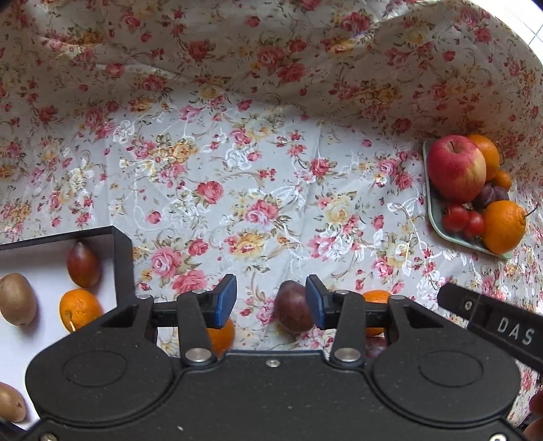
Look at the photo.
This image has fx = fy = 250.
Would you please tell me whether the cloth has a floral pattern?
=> Yes, the cloth has a floral pattern.
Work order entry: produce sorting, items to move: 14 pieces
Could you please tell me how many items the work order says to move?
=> The work order says to move 14 pieces.
What depth would a depth sensor at the camera report for the black-rimmed white box seen at <123, 251> in centimeters? A rough figure will do.
=> About 18 cm.
What's the camera's distance to the point at <362, 339> in centimeters? A rough figure will do.
=> It's 7 cm away.
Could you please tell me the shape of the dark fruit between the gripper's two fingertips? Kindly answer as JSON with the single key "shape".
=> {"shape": "round"}
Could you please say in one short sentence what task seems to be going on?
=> The gripper seems to be picking up or sorting pieces of produce.
Estimate how far from the lens the point at <122, 141> is. Give it in centimeters. A rough figure will do.
=> Estimated at 24 cm.
From this vantage point, how far off is the dark plum seen at <293, 310> in centimeters? A rough figure will do.
=> I'd estimate 18 cm.
